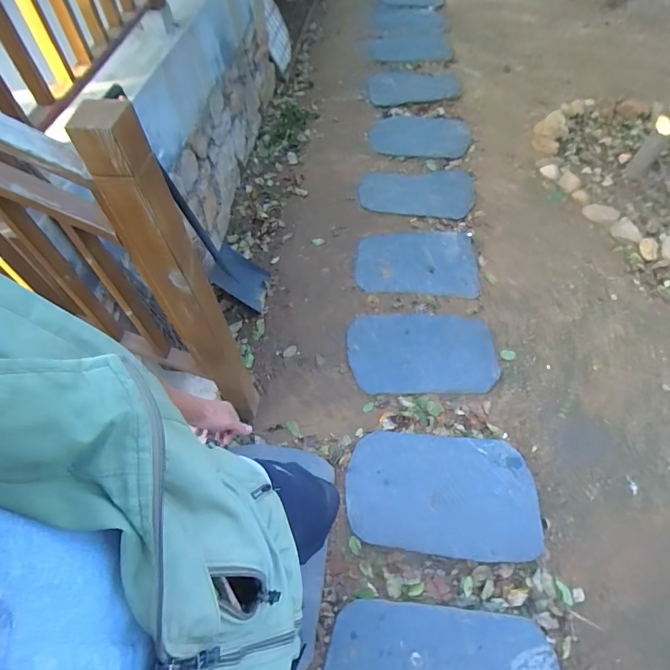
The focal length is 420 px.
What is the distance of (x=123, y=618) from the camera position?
0.734 ft

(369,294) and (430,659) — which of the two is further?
(369,294)

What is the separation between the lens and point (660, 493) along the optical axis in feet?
4.95

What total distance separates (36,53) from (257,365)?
4.186ft

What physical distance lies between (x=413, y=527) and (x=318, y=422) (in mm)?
524

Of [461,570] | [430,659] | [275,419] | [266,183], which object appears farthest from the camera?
[266,183]

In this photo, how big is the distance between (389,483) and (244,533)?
1.29 meters

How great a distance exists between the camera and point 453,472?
1.52 metres

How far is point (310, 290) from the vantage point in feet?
6.96

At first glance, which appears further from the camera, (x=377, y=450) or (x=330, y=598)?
(x=377, y=450)

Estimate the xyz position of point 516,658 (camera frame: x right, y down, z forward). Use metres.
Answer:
(0.517, 0.918, 1.197)

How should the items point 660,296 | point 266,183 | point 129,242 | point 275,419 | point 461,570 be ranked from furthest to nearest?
point 266,183 > point 660,296 > point 275,419 > point 461,570 > point 129,242

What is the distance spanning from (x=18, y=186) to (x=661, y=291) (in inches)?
98.65

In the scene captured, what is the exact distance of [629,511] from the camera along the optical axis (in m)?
1.48

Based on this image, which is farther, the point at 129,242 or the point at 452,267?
the point at 452,267

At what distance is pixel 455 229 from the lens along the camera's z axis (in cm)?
226.9

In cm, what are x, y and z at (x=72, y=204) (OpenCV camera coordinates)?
(-56.5, -28.1, 90.5)

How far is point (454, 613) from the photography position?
50.31 inches

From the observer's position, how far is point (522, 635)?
1231 millimetres

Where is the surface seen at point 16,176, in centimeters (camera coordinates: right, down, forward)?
(-66.8, -33.1, 88.2)

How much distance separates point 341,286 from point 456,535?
1.20 metres

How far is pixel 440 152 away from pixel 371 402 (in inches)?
68.11

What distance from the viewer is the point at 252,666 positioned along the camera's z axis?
0.33 m
